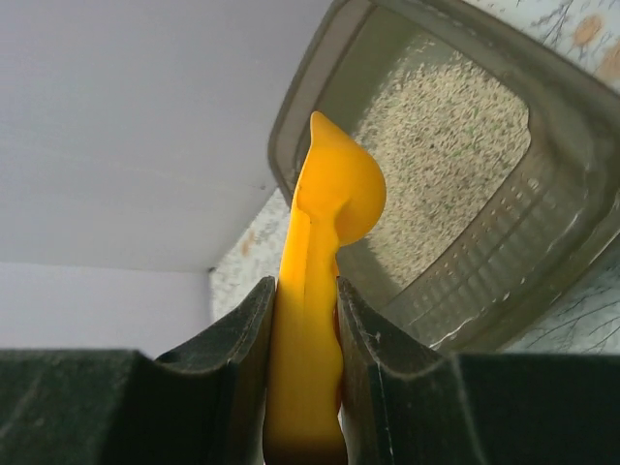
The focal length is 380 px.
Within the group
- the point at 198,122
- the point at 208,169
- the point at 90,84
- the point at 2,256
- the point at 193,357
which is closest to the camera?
the point at 193,357

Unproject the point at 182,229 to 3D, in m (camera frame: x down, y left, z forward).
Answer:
(-0.017, 0.283, 0.843)

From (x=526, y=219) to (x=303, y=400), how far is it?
187 mm

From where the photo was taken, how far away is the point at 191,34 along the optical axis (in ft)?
1.535

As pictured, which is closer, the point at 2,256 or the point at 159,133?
the point at 159,133

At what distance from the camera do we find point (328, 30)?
1.278 feet

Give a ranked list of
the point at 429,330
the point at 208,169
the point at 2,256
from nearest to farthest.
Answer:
the point at 429,330 → the point at 208,169 → the point at 2,256

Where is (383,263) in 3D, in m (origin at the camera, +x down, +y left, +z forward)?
(0.031, -0.082, 0.430)

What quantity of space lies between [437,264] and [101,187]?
62.4 cm

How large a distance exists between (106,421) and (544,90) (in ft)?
0.863

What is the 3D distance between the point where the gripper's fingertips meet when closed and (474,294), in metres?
0.148

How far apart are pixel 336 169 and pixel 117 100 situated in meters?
0.469

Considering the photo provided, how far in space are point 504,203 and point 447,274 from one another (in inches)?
2.45

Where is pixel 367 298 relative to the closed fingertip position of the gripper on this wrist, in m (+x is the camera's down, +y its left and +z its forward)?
(0.044, -0.060, 0.238)

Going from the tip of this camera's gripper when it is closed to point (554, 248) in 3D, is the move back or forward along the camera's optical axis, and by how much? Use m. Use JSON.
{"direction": "forward", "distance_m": 0.060}

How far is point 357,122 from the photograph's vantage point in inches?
19.31

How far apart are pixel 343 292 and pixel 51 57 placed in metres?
0.527

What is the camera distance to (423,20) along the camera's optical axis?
29.3cm

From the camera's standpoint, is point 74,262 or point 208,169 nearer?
point 208,169

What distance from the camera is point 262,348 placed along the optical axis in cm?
9.6

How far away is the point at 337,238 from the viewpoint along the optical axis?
6.55 inches

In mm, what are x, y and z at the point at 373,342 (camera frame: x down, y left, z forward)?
(23, -14, 84)

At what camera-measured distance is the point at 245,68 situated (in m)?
0.521

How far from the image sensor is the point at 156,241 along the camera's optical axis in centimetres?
87.1

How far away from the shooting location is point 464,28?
27.2 centimetres

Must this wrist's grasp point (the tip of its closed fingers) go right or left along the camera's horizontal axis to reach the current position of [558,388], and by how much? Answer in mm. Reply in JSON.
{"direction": "right", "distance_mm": 23}

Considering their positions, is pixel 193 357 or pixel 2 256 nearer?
pixel 193 357
